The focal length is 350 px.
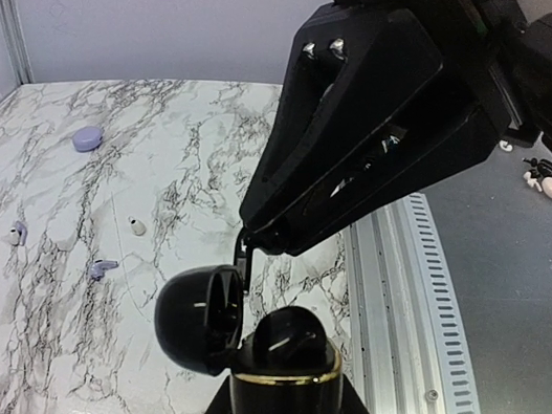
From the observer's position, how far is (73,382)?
0.26m

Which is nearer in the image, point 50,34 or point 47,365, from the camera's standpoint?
point 47,365

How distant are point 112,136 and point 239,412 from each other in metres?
0.54

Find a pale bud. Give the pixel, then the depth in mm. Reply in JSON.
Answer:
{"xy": [14, 233], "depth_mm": 351}

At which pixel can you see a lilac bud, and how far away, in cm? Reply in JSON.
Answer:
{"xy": [103, 267], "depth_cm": 34.3}

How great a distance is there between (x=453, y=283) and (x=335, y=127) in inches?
13.72

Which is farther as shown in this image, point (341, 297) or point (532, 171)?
point (532, 171)

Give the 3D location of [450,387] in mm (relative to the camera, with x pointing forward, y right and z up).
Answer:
(279, 166, -172)

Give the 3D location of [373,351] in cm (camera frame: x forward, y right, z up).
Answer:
(30.7, 9.1, -13.6)

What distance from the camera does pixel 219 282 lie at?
0.08 m

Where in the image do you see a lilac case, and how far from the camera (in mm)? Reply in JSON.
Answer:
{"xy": [87, 137], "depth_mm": 482}

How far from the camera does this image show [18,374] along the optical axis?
250 mm

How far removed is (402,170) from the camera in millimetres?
101

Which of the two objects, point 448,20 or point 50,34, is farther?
point 50,34

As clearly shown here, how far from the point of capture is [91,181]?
0.44 m

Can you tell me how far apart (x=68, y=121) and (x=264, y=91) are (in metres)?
0.36

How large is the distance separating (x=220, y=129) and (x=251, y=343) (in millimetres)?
498

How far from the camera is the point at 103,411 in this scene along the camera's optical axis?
0.802 feet

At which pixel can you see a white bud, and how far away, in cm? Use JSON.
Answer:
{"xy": [137, 226], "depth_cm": 37.9}

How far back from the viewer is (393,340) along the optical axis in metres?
0.32

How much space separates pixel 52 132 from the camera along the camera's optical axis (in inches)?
20.38
